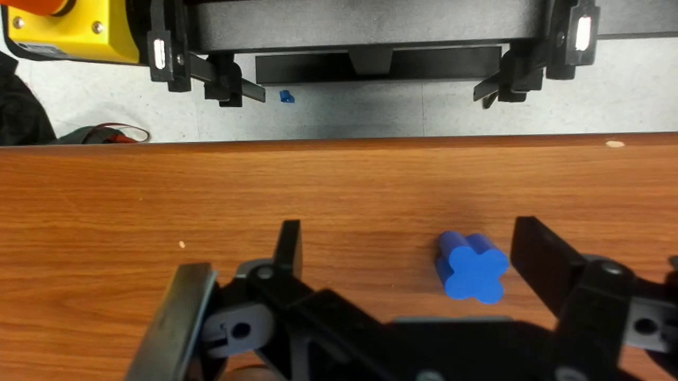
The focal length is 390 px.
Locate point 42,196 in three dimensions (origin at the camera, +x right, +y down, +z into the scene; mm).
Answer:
(-238, 5, 313)

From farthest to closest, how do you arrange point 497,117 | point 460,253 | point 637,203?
1. point 497,117
2. point 637,203
3. point 460,253

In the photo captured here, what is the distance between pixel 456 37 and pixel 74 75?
44.71 inches

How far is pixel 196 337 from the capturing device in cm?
8.9

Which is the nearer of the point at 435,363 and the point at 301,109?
the point at 435,363

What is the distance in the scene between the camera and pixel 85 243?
0.32m

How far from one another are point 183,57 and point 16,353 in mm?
295

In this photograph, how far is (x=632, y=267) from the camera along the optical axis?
0.28 meters

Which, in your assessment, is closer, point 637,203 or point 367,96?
point 637,203

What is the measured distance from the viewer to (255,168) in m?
0.30

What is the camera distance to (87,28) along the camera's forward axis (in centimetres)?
25.4

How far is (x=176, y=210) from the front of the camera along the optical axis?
305mm

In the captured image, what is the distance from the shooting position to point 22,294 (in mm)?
327

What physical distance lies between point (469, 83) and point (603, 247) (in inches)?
31.71

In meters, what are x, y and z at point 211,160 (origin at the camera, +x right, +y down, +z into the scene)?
(-0.097, -0.024, 0.298)

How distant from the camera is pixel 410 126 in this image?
1.04 meters

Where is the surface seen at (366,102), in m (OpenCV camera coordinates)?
(0.075, -0.236, 1.035)

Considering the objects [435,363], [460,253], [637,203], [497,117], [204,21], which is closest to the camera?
[435,363]

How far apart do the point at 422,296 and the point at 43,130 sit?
3.855ft

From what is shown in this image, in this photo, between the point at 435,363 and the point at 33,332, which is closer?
the point at 435,363

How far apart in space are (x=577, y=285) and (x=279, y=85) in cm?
101.2

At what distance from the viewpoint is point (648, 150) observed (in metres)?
0.27

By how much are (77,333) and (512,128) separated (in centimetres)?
100.3
